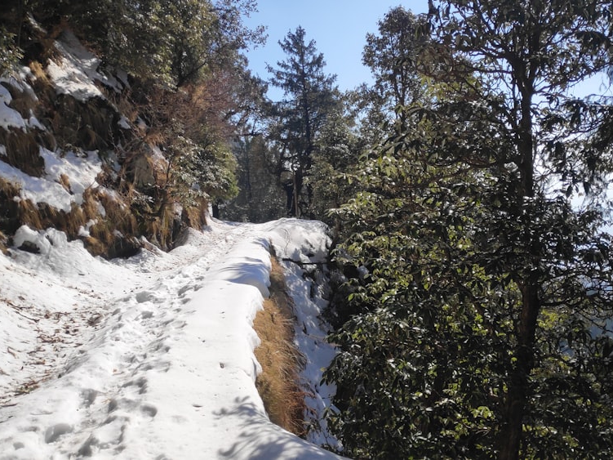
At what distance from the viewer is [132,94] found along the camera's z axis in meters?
16.3

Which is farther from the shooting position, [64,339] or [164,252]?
[164,252]

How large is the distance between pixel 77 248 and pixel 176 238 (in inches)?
238

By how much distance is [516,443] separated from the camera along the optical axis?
4461 mm

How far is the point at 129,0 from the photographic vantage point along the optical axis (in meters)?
13.5

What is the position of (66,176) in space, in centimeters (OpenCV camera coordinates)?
(-593, -132, 1092)

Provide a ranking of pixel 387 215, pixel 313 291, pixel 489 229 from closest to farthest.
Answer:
pixel 489 229, pixel 387 215, pixel 313 291

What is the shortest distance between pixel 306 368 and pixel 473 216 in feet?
20.2

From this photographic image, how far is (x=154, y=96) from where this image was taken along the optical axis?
1648 cm

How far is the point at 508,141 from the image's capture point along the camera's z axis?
467cm

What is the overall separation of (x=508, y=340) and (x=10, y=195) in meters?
9.63

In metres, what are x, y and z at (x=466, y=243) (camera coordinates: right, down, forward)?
(2.17, 0.18, 5.41)

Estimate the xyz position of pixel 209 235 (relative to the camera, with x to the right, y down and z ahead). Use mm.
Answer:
(-4206, 251, 18658)

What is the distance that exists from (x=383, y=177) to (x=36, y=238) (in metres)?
7.49

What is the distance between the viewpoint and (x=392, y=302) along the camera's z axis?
15.7ft

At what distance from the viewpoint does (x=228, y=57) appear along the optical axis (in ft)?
78.1

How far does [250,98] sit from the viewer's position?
30628 mm

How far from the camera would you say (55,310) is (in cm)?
777

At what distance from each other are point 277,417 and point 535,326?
12.3ft

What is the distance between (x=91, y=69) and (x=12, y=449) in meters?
13.3

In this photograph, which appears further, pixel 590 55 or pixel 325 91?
pixel 325 91

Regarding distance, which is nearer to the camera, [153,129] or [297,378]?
[297,378]

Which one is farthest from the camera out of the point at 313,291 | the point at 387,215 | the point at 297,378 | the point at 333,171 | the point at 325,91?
the point at 325,91
